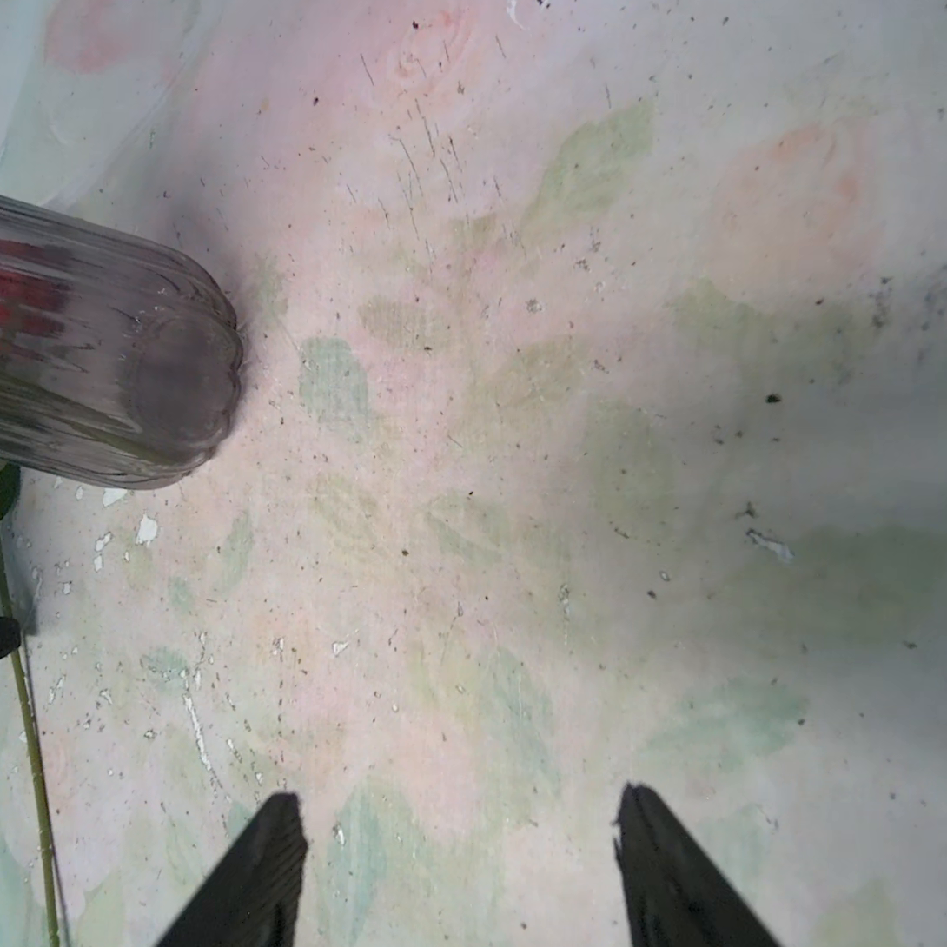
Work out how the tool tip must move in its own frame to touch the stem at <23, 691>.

23.4 cm left, then 15.3 cm down, then 18.2 cm forward

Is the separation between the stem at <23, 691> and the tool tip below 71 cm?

Yes

